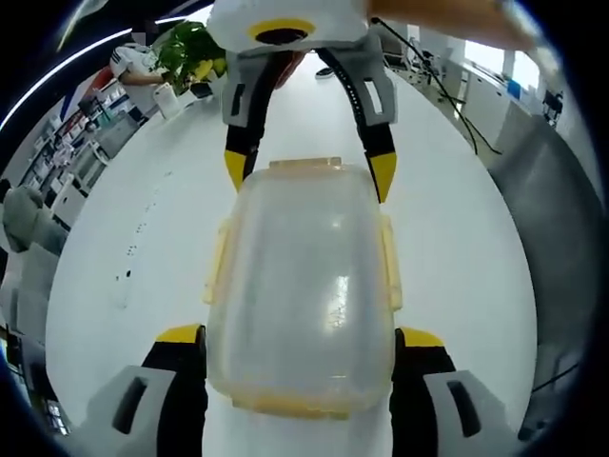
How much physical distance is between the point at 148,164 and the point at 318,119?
16.47 inches

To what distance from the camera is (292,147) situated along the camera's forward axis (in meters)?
0.292

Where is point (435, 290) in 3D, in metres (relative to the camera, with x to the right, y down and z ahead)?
(0.129, 0.052, 0.156)

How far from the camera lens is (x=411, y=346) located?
77mm

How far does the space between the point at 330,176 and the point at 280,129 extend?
22.9cm

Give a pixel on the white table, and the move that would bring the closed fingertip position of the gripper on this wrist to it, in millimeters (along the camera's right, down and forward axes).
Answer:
[152, 238], offset (-217, -47, 116)

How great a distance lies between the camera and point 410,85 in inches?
17.18

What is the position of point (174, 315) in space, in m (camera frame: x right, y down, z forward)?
(-0.139, 0.087, 0.178)

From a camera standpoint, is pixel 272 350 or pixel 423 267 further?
pixel 423 267

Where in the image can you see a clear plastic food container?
(299, 286)

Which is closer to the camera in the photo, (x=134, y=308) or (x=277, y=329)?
(x=277, y=329)

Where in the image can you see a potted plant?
(186,52)

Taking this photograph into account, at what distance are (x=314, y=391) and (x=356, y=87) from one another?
192 mm

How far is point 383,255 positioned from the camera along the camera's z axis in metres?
0.142

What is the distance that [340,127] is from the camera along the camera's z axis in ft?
1.016

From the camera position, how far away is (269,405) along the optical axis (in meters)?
0.093

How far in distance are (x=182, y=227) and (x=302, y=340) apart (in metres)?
0.218

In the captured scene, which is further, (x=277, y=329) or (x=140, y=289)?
(x=140, y=289)

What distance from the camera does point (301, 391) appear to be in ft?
0.318

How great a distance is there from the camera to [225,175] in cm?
28.0
